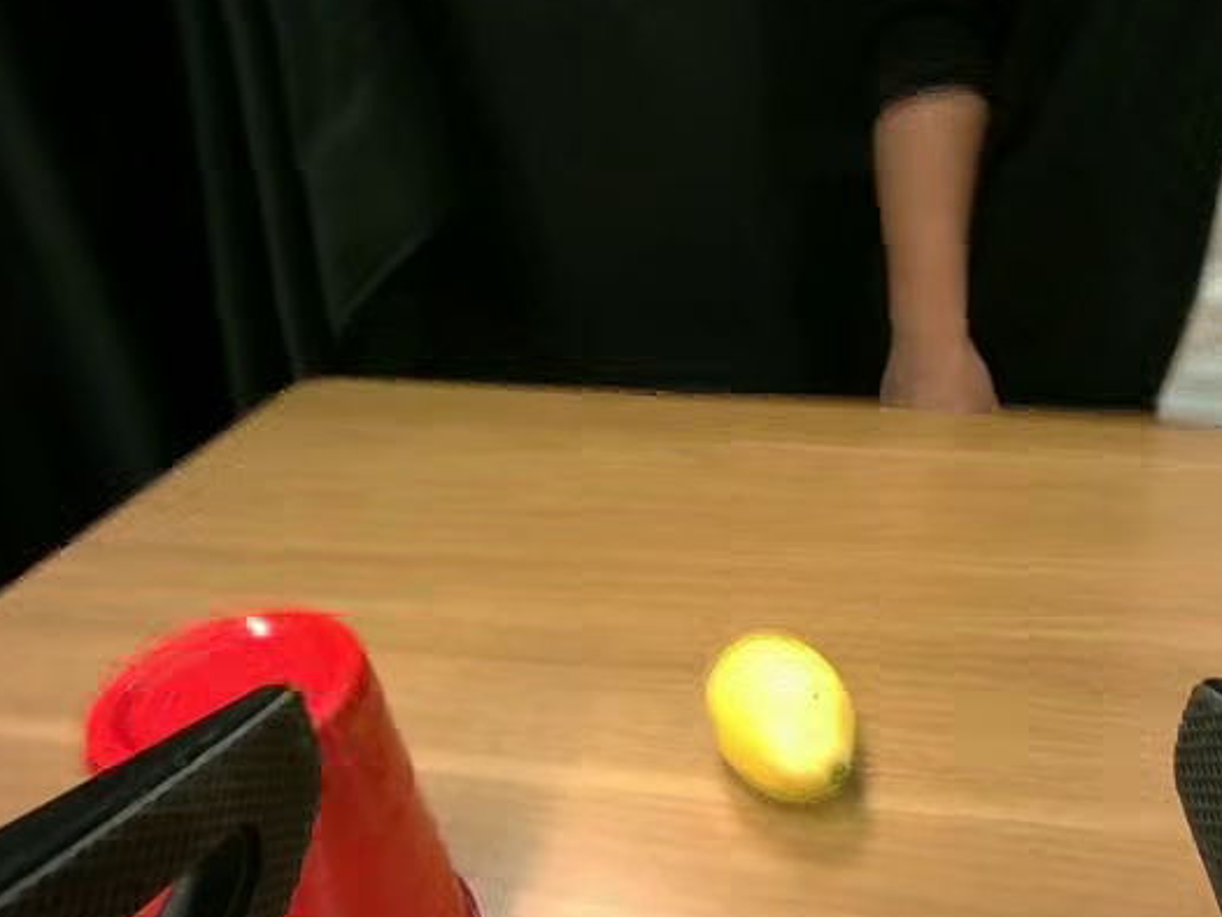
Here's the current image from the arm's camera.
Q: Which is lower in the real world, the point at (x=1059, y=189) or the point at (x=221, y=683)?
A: It's the point at (x=221, y=683).
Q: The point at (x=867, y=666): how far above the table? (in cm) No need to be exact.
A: Its height is 0 centimeters.
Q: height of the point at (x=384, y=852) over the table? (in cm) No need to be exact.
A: Its height is 7 centimeters.
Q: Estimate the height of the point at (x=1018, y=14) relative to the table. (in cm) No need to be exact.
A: It's 25 centimeters up.
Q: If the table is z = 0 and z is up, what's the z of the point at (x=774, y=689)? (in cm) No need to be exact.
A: It's 4 centimeters up.
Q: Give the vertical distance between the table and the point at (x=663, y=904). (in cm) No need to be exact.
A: It's 0 centimeters up.
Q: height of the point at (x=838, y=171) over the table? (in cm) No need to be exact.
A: It's 15 centimeters up.
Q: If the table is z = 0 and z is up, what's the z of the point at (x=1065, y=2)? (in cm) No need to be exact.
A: Its height is 26 centimeters.
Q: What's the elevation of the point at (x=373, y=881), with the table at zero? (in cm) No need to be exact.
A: It's 6 centimeters up.
